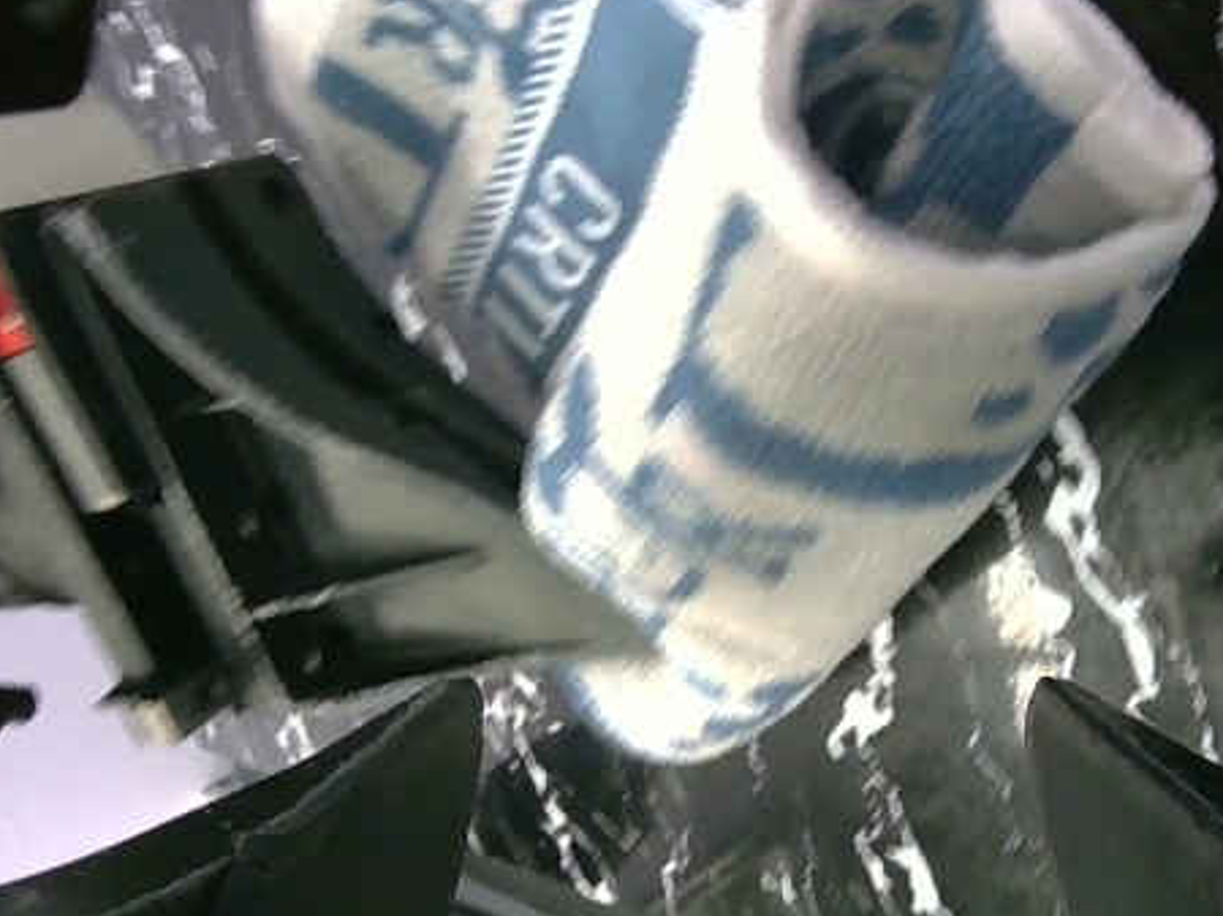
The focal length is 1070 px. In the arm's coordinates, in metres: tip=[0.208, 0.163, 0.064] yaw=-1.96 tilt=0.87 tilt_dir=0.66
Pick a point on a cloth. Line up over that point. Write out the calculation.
Cloth: pixel (803, 245)
Where the gripper would land: (862, 639)
Offset right in the picture ≈ 0.013 m, after correcting for the viewing angle (in raw pixels, the point is left of the landing spot)
Offset up in the picture ≈ 0.065 m
Picture right, in the arm's axes = (cos(yaw), sin(yaw)) = (cos(-1.96), sin(-1.96)) = (-0.379, -0.925)
Picture up, in the arm's axes = (-sin(yaw), cos(yaw)) = (0.925, -0.379)
Move = offset right * picture right + offset up * picture up = 0.013 * (-0.379, -0.925) + 0.065 * (0.925, -0.379) = (0.055, -0.037) m
New position = tip + move = (0.208, 0.163) + (0.055, -0.037) = (0.263, 0.126) m
Length of the move = sqrt(0.055^2 + (-0.037)^2) = 0.066 m
Lined up to begin with (within 0.02 m)? 0.066 >= 0.02, so no
